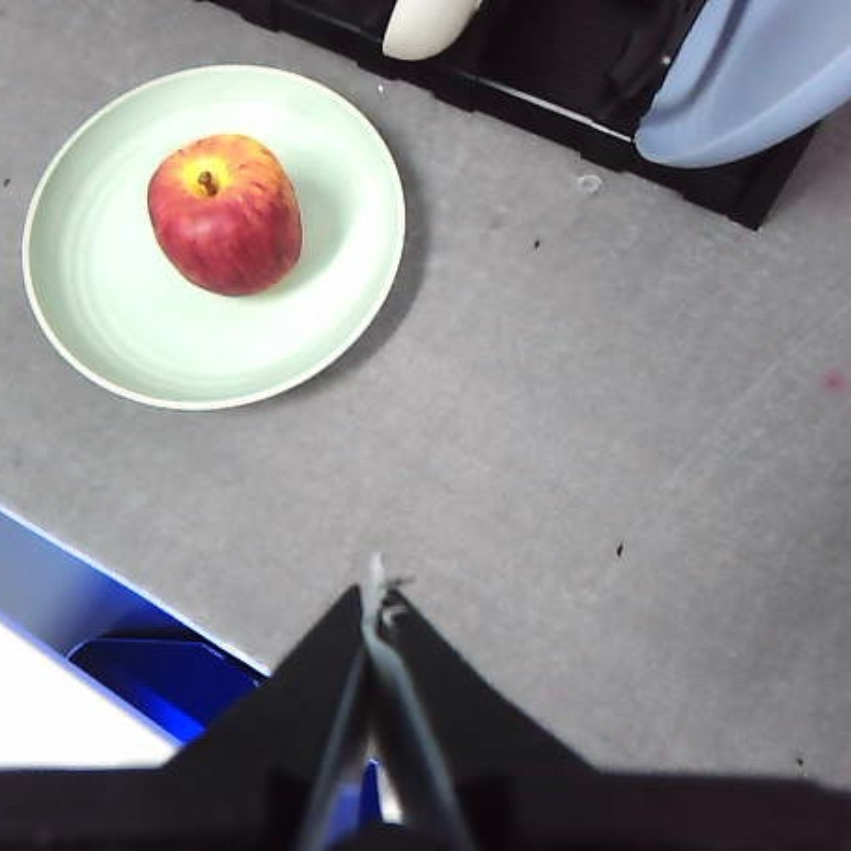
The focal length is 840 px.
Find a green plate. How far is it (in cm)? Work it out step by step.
Pixel: (159, 340)
Opposite edges: (25, 237), (402, 237)
Span in the image = 402 - 25 = 377 px
True span ~ 19.6 cm
Depth = focal length * true span / span in the image = 840 * 19.6 / 377 = 43.7 cm
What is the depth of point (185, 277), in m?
0.408
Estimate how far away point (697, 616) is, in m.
0.380
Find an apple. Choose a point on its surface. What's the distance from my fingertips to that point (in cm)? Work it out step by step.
Where the fingertips would meet: pixel (374, 607), depth ~ 13.4 cm
Apple: pixel (224, 215), depth ~ 38.0 cm
Forward = object depth - fingertip depth = 38.0 - 13.4 = 24.6 cm
Right of the fingertips ~ -6.8 cm
Down from the fingertips ~ -13.0 cm
Distance = sqrt(forward**2 + right**2 + down**2) = sqrt(24.6**2 + (-6.8)**2 + (-13.0)**2) = 28.6 cm
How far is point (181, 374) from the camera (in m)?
0.429
